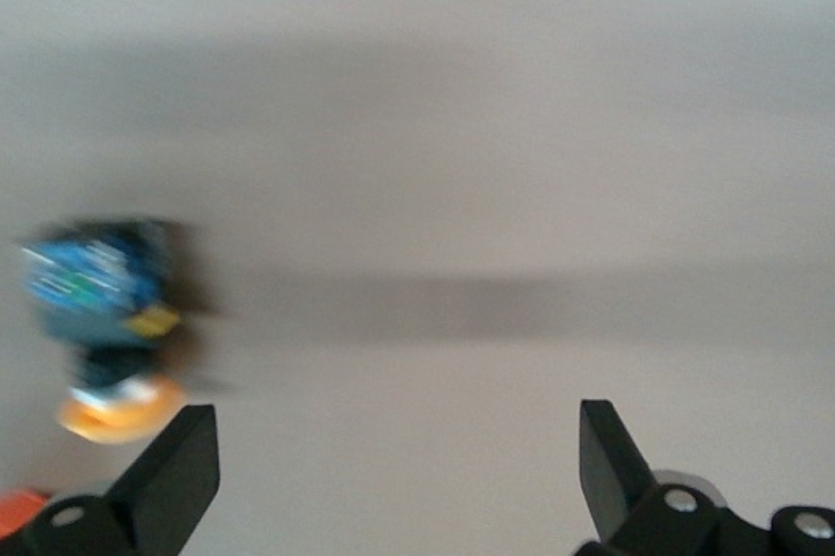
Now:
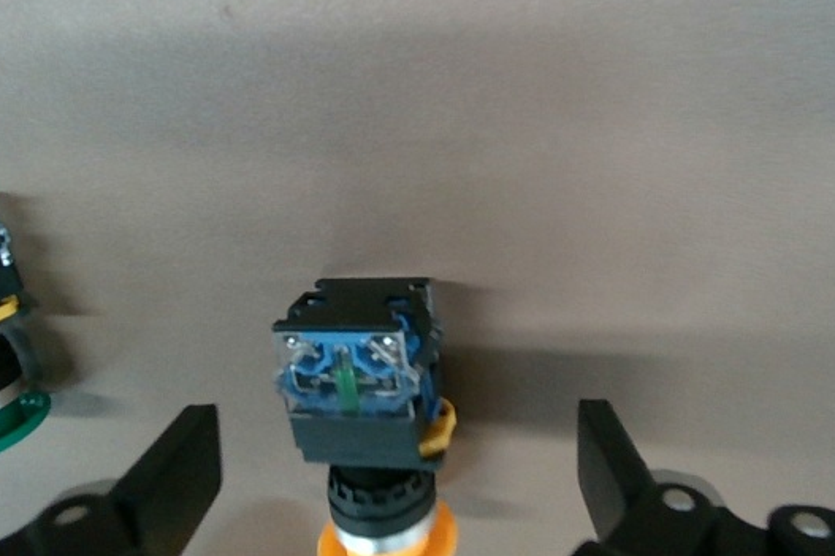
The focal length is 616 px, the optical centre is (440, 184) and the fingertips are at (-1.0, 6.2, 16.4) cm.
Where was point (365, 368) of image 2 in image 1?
[95, 276]
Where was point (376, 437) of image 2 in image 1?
[104, 324]
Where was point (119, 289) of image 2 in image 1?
out of view
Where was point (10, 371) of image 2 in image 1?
out of view
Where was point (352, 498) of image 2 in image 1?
[92, 370]
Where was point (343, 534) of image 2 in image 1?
[86, 397]
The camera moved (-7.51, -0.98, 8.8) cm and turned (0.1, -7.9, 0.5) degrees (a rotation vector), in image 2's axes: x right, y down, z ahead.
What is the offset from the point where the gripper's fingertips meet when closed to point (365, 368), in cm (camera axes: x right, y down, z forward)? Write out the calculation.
In image 1: (95, 276)
Lens distortion: small
Without the rotation = (95, 276) rotated by (-0.1, 7.9, -0.5) degrees = (200, 274)
Disparity in x = 200 - 365 = -165 px
Pixels from centre = 200 - 440 = -240 px
Depth = (focal length × move right - pixels from centre × move ahead) / disparity = (616 × (-7.51) - (-240) × 8.8) / (-165) = (-4626.16 - (-2112)) / (-165) = -2514.16 / (-165) = 15.2 cm
Right of the camera = (x - centre x) × depth / focal length = (365 - 440) × 15.2 / 616 = -1.9 cm
Down from the camera = (y - centre y) × depth / focal length = (368 - 184) × 15.2 / 616 = 4.5 cm
Offset = (right, down, depth) - fingertips = (-1.9, 4.5, 15.2) - (-1.0, 6.2, 16.4) = (-0.9, -1.7, -1.2) cm
Is that point where the fingertips would close? maybe
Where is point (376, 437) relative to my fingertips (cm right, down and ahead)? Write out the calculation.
In image 1: (104, 324)
Lens distortion: small
Without the rotation = (104, 324) rotated by (-0.1, 7.9, -0.5) degrees = (208, 319)
Disparity in x = 208 - 376 = -168 px
Pixels from centre = 208 - 440 = -232 px
Depth = (focal length × move right - pixels from centre × move ahead) / disparity = (616 × (-7.51) - (-232) × 8.8) / (-168) = (-4626.16 - (-2041.6)) / (-168) = -2584.56 / (-168) = 15.4 cm
Right of the camera = (x - centre x) × depth / focal length = (376 - 440) × 15.4 / 616 = -1.6 cm
Down from the camera = (y - centre y) × depth / focal length = (437 - 184) × 15.4 / 616 = 6.3 cm
Offset = (right, down, depth) - fingertips = (-1.6, 6.3, 15.4) - (-1.0, 6.2, 16.4) = (-0.6, 0.1, -1.0) cm
Is that point where the fingertips would close? yes
